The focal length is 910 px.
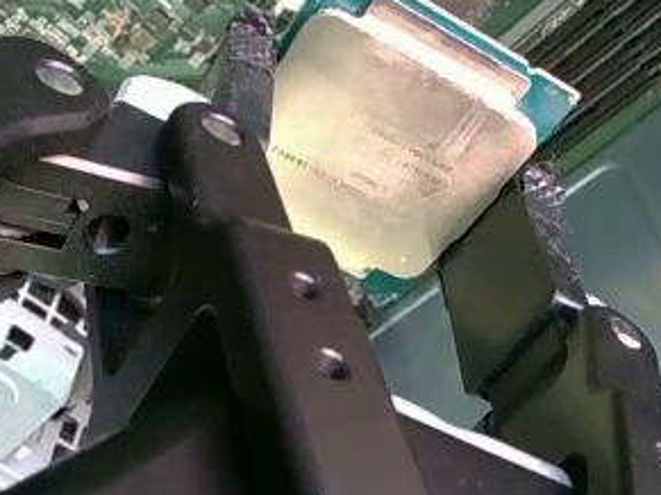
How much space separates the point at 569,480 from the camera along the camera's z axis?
0.097 metres

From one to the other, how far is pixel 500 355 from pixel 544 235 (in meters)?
0.020

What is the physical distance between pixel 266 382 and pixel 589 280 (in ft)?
0.736

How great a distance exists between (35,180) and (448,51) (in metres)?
0.070

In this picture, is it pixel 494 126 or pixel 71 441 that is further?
pixel 71 441

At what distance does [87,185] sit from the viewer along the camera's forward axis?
0.327ft

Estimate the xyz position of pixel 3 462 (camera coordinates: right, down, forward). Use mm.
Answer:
(-107, 70, 295)

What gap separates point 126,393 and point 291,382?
31 millimetres

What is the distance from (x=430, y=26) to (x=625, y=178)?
0.591 feet

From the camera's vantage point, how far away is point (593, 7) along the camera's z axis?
0.282m

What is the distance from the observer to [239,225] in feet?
0.298

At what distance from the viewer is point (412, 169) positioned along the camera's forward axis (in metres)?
0.147

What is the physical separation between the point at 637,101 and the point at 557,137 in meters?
0.028

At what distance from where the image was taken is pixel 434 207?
152mm

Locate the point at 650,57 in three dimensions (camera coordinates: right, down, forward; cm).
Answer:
(10.3, -6.1, 29.1)

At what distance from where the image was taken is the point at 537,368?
0.126m

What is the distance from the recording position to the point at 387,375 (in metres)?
0.333

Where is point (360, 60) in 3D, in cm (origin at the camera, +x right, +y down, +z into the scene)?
(0.4, -2.8, 13.5)

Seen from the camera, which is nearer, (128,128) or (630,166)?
(128,128)

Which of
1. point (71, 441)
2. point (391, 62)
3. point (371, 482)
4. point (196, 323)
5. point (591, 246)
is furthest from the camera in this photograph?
point (71, 441)

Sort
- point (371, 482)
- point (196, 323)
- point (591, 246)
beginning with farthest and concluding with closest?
point (591, 246) > point (196, 323) > point (371, 482)

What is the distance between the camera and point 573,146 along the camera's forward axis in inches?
12.14
